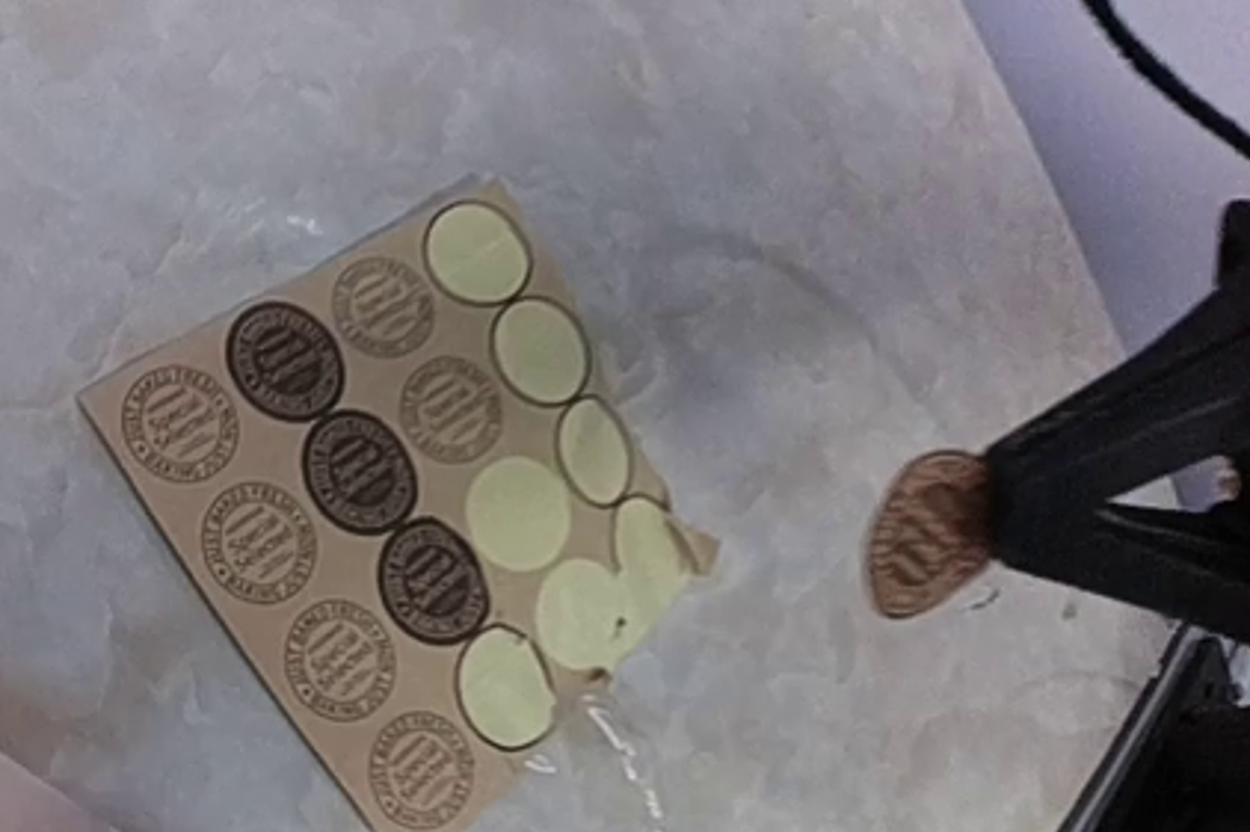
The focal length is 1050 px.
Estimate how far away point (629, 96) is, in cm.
30.4
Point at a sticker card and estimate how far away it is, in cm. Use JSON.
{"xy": [398, 519], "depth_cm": 21.9}
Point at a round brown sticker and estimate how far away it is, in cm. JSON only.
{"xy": [931, 537], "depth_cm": 14.0}
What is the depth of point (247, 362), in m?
0.204
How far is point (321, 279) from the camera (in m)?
0.221
